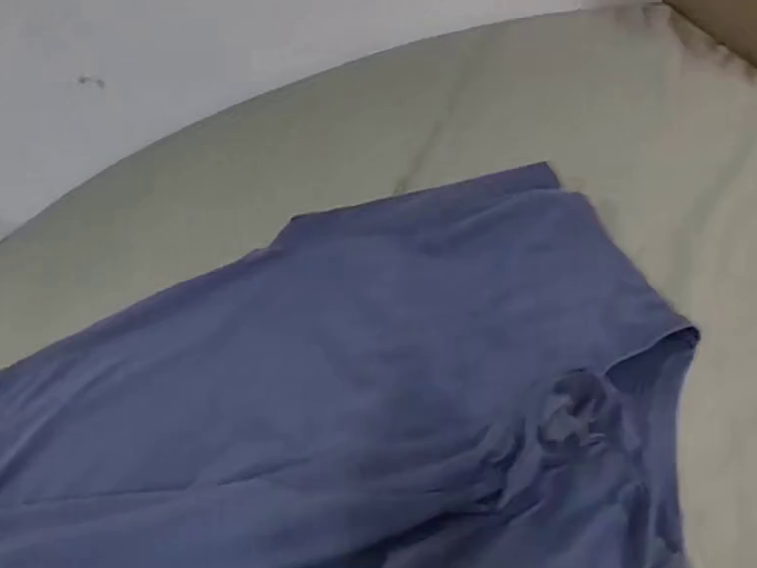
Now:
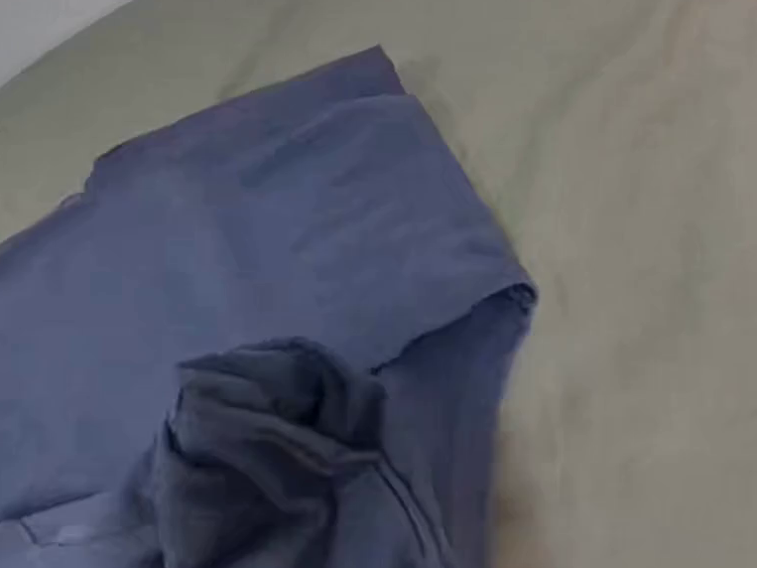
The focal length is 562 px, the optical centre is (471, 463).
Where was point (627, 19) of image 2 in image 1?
[734, 151]
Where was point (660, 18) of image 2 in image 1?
out of view
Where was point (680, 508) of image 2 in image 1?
out of view
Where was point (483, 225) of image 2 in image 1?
[654, 309]
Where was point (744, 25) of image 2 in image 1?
out of view
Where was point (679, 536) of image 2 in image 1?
out of view
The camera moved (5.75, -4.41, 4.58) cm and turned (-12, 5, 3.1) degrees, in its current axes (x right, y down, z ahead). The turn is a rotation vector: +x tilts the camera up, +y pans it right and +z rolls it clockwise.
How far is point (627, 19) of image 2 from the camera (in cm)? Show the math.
Same point in image 1: (734, 151)
Lens distortion: too large to triangulate
Depth by eye ≈ 25.6 cm
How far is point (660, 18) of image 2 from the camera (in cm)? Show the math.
Same point in image 1: out of view, so can't triangulate
Depth by eye ≈ 25.3 cm
